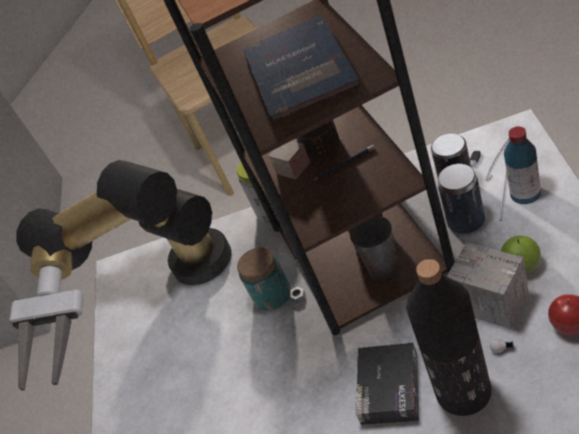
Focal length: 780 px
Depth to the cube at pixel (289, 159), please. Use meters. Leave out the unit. 1.32
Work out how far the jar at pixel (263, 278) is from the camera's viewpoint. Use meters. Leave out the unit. 1.40
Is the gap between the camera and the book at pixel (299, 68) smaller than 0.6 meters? No
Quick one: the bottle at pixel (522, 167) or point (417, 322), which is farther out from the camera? bottle at pixel (522, 167)
